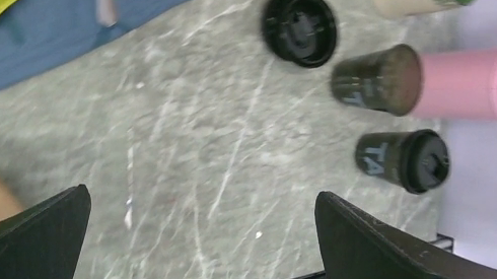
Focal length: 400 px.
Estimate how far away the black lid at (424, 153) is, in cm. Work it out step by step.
Actual span ≈ 8.2 cm
Endpoints: (424, 130), (424, 192)
Span in pixels = 192 − 130 = 62 px
Depth = focal length × actual span / span in pixels = 400 × 8.2 / 62 = 52.9 cm
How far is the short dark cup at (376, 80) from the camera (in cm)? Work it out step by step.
Actual span ≈ 11.3 cm
Endpoints: (331, 80), (421, 80)
Span in pixels = 421 − 331 = 90 px
Depth = focal length × actual span / span in pixels = 400 × 11.3 / 90 = 50.2 cm
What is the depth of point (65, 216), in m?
0.126
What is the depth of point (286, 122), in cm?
52.0
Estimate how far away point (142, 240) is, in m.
0.432
